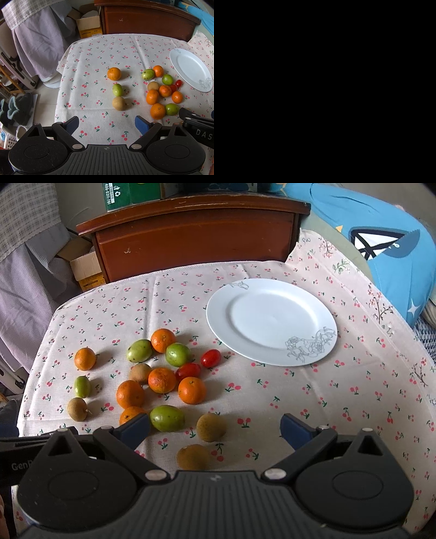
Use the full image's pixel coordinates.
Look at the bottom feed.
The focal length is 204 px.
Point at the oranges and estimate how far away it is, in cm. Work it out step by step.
Pixel: (192, 390)
Endpoints: (177, 391), (206, 391)
Size in pixels = 206 - 177 = 29 px
Actual size ≈ 3.0 cm
Depth = focal length · actual size / size in pixels = 204 · 3.0 / 29 = 21.1 cm
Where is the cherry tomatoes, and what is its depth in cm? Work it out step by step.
Pixel: (210, 358)
Endpoints: (200, 363), (220, 353)
Size in pixels = √((220 - 200)² + (363 - 353)²) = 22 px
Actual size ≈ 2.6 cm
Depth = focal length · actual size / size in pixels = 204 · 2.6 / 22 = 24.1 cm
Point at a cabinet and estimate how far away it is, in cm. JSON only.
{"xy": [196, 238], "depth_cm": 35.8}
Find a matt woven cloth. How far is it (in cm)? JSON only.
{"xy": [272, 429], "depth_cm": 19.5}
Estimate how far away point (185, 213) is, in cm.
30.8
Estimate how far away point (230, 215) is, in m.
0.326
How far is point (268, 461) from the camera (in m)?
0.174
